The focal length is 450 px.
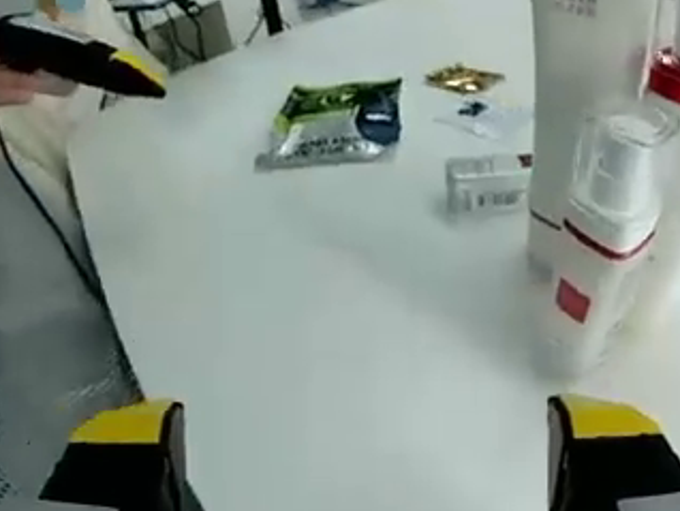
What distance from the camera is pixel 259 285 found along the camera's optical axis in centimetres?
26.5

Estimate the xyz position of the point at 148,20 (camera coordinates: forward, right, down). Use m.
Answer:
(1.488, -0.769, -0.897)

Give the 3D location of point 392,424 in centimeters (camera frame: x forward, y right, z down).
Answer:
(18.8, 2.2, 7.4)

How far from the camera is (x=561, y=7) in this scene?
0.141 m

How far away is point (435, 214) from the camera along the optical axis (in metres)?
0.281

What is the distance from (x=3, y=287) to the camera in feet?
0.781

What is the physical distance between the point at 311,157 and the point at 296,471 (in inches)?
9.64

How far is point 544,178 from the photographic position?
198mm

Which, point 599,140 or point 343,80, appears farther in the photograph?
point 343,80

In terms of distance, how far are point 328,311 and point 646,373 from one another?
0.545 feet

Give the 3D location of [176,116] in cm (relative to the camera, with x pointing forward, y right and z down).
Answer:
(48.7, -19.3, -15.8)

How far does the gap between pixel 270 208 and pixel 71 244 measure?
17.5cm

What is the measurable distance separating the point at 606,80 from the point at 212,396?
0.748 ft

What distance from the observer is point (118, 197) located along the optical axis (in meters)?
0.375

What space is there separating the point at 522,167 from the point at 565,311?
0.412ft

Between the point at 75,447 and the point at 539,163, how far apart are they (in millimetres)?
210

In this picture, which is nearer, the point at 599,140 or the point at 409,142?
the point at 599,140

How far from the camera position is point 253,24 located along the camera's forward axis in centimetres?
200.0

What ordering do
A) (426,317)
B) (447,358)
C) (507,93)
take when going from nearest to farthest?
(447,358) < (426,317) < (507,93)

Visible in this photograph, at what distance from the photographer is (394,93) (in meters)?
0.419

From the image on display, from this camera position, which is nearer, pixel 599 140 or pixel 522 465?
pixel 599 140

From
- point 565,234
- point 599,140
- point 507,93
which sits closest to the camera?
point 599,140

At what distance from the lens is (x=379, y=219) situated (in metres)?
0.289
